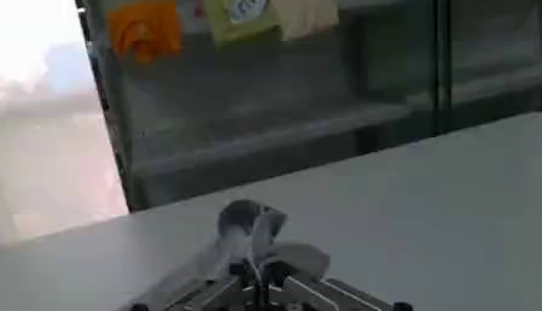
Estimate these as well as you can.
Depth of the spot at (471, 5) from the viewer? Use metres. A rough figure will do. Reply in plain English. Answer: The spot at (471, 5) has a depth from the camera of 1.80 m.
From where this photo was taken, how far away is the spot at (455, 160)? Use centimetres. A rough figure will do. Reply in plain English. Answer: The z-distance from the camera to the spot at (455, 160) is 62 cm.
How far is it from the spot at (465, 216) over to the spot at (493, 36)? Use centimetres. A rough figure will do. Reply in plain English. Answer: The distance separating the spot at (465, 216) and the spot at (493, 36) is roughly 172 cm.
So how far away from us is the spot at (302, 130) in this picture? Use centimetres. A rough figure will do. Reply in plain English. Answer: Looking through the camera, the spot at (302, 130) is about 122 cm away.
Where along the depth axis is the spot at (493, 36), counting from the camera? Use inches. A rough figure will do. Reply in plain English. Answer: The range from the camera to the spot at (493, 36) is 74 in.
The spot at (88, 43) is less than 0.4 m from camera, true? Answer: nope
